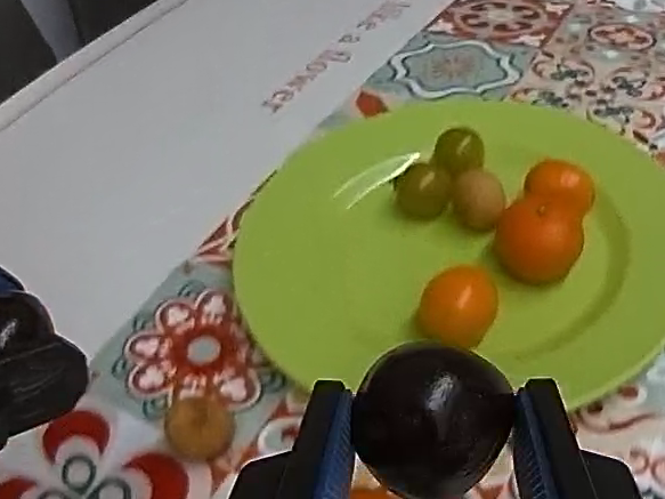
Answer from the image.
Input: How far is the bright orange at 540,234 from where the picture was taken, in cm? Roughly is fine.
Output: 30 centimeters
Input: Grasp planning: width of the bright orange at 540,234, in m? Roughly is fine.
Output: 0.04 meters
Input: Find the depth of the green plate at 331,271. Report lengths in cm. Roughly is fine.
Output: 33 centimeters
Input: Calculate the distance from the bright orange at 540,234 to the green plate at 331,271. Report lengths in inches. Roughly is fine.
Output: 4 inches
